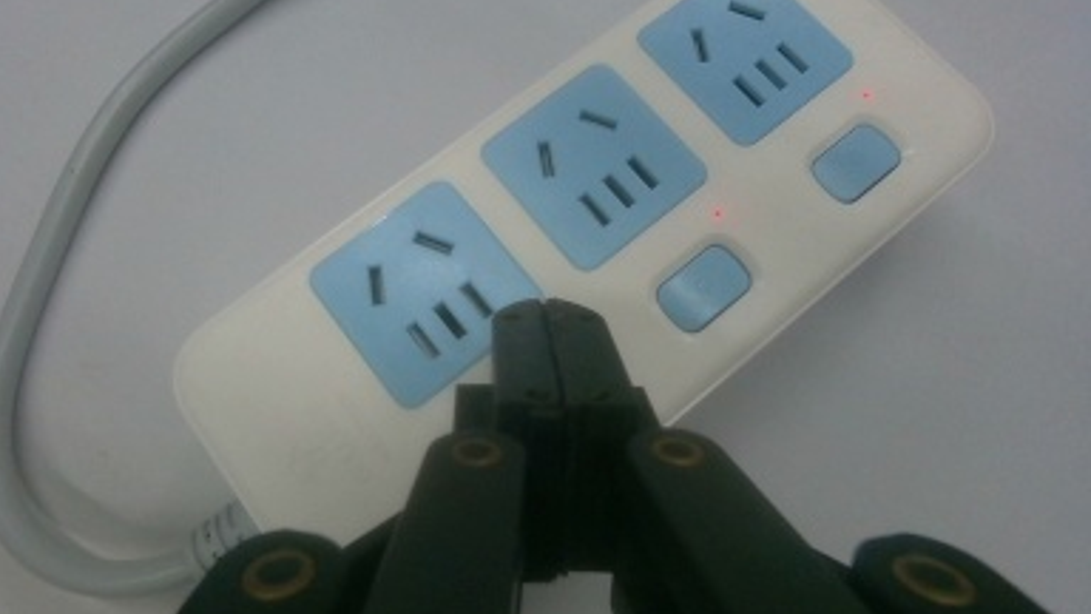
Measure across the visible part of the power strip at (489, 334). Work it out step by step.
True size: about 16.2 cm
Edges: (250, 507), (907, 34)
Size in the image = sqrt((907 - 250)^2 + (507 - 34)^2) = 810 px
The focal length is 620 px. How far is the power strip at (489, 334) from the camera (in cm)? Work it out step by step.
Distance from the camera = focal length * true size / size in the image = 620 * 16.2 / 810 = 12.4 cm
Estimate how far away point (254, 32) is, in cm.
16.6
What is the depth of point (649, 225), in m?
0.120
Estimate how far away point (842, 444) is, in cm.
13.8
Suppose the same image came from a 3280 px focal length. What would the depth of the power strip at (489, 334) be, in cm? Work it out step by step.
Distance from the camera = focal length * true size / size in the image = 3280 * 16.2 / 810 = 65.6 cm
